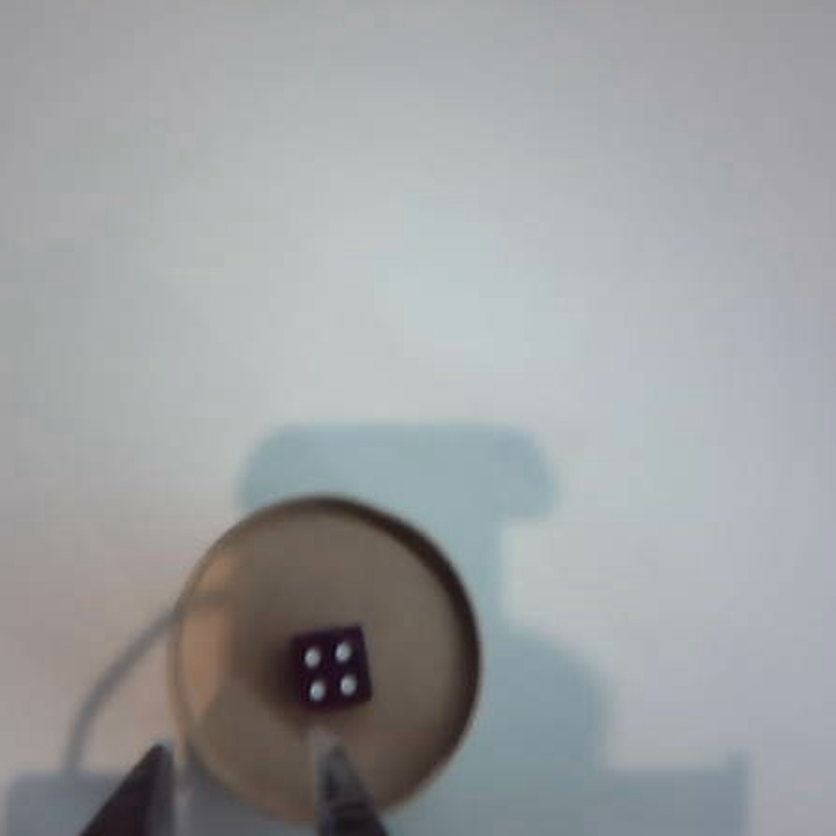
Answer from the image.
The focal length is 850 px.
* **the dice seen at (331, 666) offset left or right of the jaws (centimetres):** right by 0.9
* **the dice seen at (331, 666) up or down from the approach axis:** down
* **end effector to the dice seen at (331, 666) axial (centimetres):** 3.6
